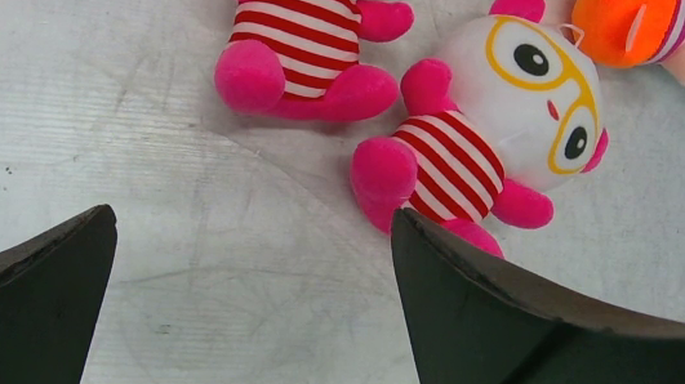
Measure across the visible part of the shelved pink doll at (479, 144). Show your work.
Actual size: about 16.7 cm
Edge pixels: (381, 229), (585, 55)
Size in pixels = sqrt((585 - 381)^2 + (229 - 55)^2) = 268 px
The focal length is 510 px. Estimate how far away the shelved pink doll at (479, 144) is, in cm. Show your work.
Depth = focal length * actual size / size in pixels = 510 * 16.7 / 268 = 31.8 cm
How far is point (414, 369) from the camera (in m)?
0.353
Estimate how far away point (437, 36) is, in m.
0.375
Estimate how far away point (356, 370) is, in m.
0.344
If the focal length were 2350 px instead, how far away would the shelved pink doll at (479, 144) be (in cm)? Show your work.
Depth = focal length * actual size / size in pixels = 2350 * 16.7 / 268 = 146.4 cm
